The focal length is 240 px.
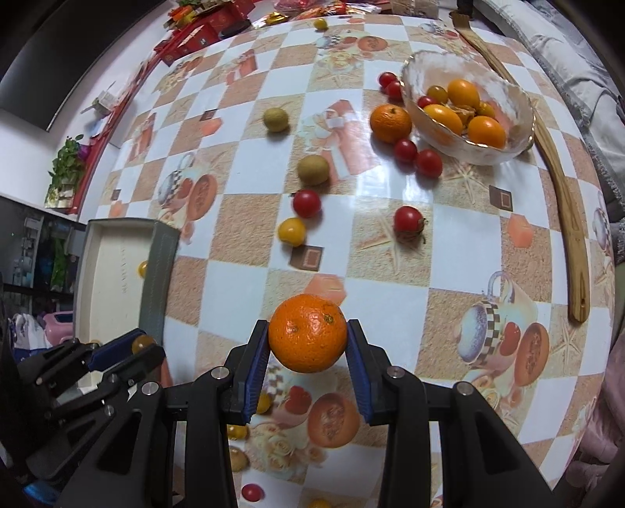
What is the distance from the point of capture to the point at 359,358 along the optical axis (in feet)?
0.272

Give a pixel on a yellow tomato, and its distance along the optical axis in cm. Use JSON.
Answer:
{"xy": [292, 231], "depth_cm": 17.8}

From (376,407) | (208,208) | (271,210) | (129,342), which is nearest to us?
(376,407)

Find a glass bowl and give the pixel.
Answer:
[508,97]

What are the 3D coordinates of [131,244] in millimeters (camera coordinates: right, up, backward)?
(-230, 30, -253)

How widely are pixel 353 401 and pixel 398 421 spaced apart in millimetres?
128

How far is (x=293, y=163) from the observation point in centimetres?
20.7

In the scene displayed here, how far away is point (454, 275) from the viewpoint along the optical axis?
154 millimetres

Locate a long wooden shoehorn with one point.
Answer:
(566, 203)

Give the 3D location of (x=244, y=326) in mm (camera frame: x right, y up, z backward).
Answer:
(-53, -50, -195)

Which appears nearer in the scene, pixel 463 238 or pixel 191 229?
pixel 463 238

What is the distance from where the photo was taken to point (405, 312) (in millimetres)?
161

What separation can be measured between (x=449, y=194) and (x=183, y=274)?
25.6cm

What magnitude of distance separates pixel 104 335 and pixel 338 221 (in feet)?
1.166

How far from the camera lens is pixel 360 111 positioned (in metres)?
0.197

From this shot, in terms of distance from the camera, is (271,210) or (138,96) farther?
(138,96)

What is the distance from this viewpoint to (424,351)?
15.2 centimetres

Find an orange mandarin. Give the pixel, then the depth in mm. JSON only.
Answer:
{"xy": [308, 339], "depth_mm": 93}

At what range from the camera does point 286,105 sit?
22.3 centimetres

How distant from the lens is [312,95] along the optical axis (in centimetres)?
21.6

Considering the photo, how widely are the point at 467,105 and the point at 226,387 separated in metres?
0.255
